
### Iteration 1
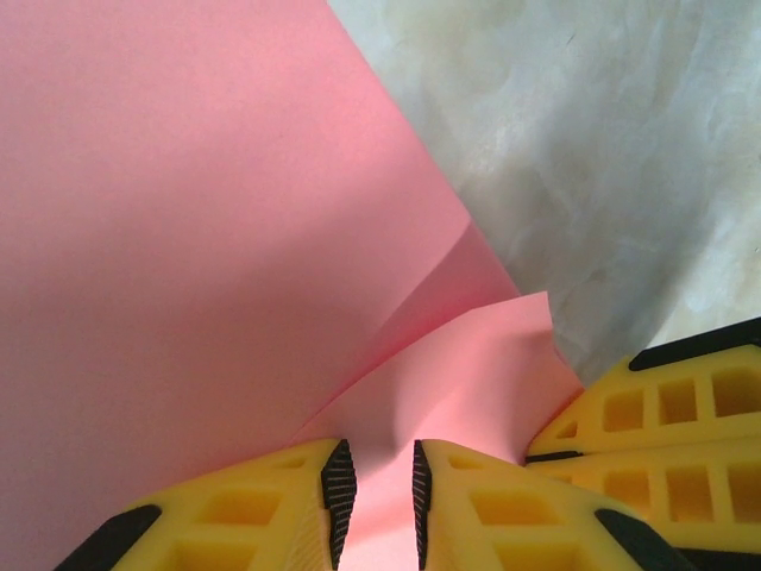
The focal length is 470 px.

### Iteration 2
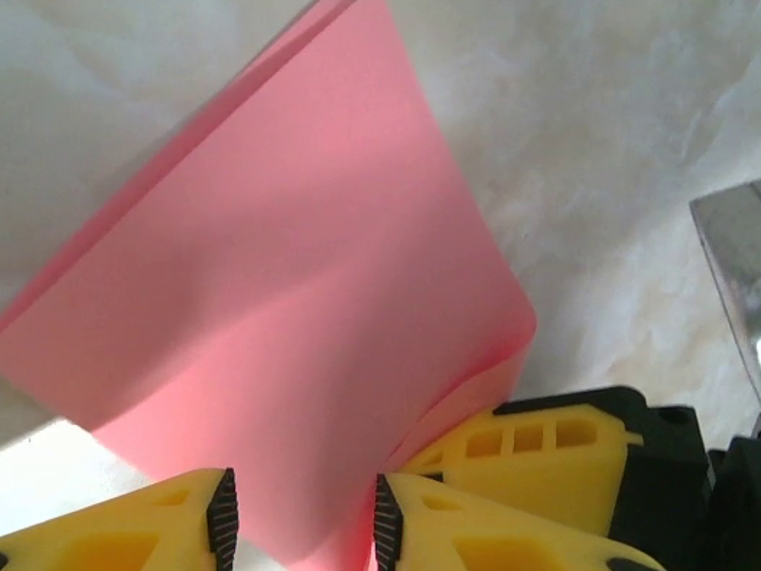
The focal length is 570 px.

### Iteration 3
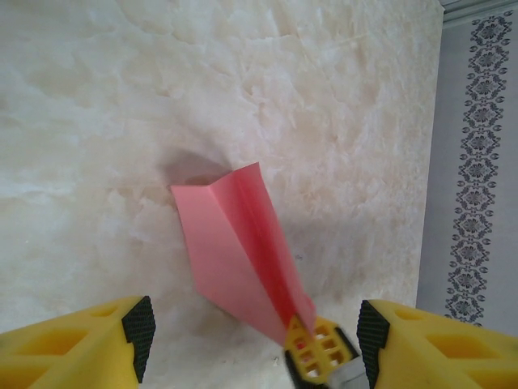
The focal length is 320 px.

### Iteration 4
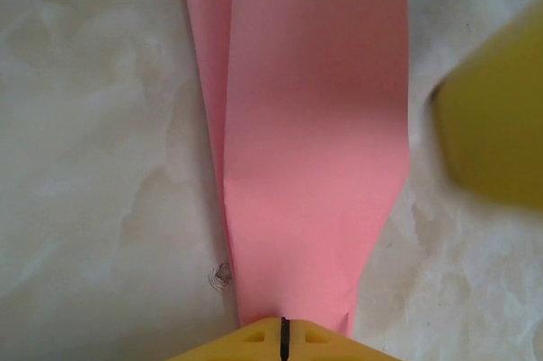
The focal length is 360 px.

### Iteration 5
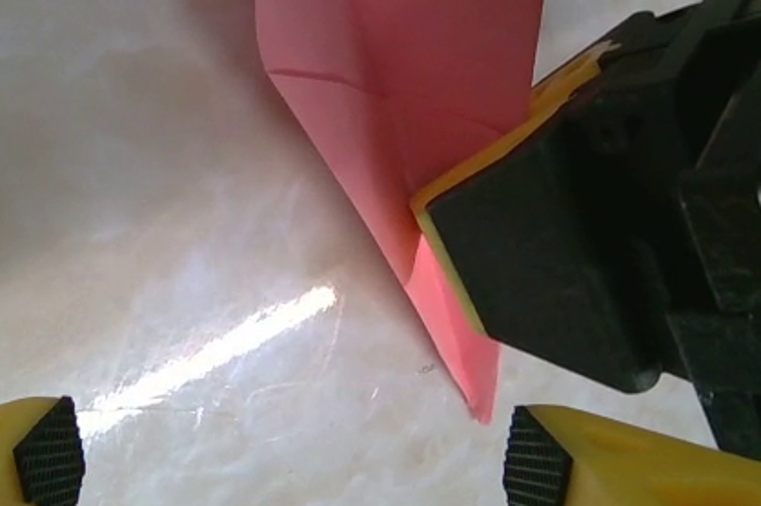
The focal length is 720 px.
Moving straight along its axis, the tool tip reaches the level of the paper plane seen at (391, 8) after 10.9 cm.
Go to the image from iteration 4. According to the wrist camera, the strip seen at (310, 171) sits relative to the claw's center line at 3.7 cm up.
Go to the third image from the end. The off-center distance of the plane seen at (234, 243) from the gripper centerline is 1.7 cm left.
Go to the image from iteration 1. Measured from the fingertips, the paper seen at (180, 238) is 5.7 cm away.
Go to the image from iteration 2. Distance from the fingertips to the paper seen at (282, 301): 4.5 cm.
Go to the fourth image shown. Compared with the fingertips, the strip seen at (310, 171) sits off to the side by 0.7 cm right.
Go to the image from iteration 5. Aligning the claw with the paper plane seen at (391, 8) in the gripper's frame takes 2.4 cm right and 3.1 cm up.
